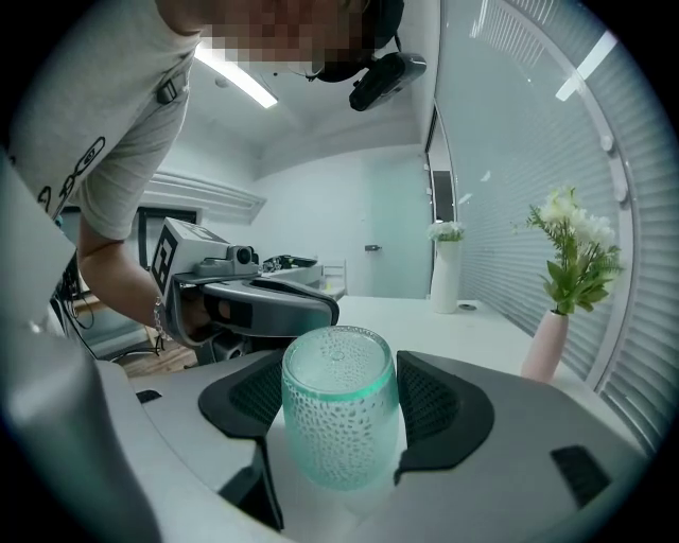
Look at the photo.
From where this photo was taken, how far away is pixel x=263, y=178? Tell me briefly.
The camera is separated from pixel x=263, y=178 by 8.8 ft.
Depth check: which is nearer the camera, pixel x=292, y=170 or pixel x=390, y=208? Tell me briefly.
Measured from the camera, the closer of pixel x=292, y=170 and pixel x=390, y=208 is pixel x=390, y=208.
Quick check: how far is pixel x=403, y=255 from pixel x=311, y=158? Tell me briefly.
The distance separating pixel x=403, y=255 and pixel x=311, y=158 is roughly 7.0 ft.
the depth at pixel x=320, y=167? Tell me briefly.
Relative to the camera, pixel x=320, y=167 sits at a depth of 7.5 ft.
